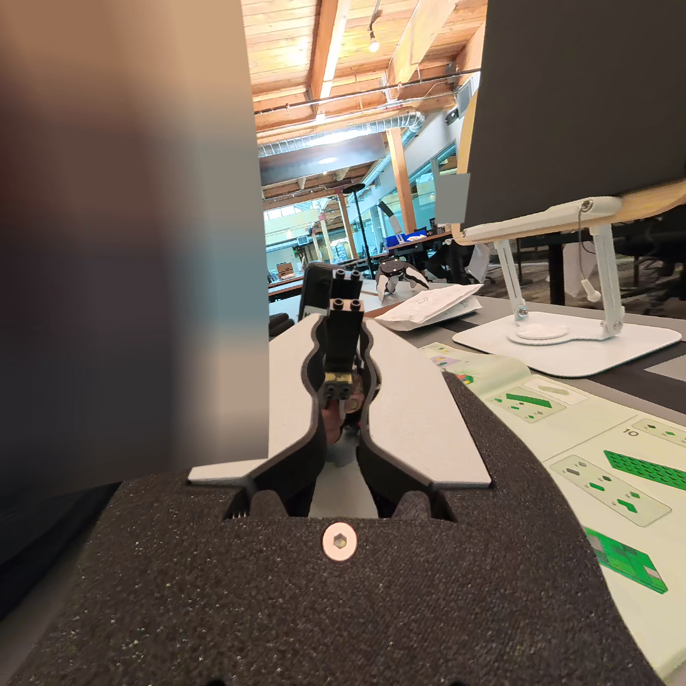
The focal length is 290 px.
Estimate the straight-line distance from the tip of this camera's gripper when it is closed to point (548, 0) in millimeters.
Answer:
481

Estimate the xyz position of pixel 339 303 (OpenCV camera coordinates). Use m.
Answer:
(-0.002, -0.019, 0.138)

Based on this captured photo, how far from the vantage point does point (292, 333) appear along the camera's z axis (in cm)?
11.1

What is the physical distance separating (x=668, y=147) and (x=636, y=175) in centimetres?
2.3

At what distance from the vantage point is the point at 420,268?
444.7 centimetres

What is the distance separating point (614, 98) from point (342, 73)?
552.6cm

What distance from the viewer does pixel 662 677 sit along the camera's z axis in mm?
106

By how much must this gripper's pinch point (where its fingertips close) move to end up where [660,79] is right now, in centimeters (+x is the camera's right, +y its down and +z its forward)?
(25.4, -20.2, 8.7)

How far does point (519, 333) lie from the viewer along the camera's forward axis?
418 millimetres

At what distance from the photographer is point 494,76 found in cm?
41.1

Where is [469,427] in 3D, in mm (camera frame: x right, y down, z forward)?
(33, 22, 75)

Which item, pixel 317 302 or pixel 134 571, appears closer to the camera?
pixel 134 571

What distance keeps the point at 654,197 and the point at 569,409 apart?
19.0 centimetres

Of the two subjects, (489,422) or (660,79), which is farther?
(660,79)

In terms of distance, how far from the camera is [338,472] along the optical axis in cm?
25.9

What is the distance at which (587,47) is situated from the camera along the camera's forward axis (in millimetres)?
286

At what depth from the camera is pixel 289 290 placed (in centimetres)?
295.5

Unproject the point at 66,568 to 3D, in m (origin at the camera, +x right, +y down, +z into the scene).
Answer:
(-0.226, 0.185, 0.235)

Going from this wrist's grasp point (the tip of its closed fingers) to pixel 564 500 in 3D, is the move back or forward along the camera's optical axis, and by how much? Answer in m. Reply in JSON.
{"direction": "back", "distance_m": 0.084}

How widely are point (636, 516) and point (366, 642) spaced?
0.210 metres

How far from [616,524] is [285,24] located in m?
4.828

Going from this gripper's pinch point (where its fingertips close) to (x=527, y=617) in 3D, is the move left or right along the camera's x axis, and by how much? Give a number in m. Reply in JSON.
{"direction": "right", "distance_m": 0.026}

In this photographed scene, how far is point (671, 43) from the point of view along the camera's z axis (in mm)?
224

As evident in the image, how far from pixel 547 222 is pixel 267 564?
0.399 m

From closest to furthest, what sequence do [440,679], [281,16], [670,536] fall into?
[440,679], [670,536], [281,16]

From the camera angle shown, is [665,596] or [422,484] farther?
[665,596]

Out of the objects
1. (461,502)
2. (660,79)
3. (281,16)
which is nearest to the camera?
(461,502)
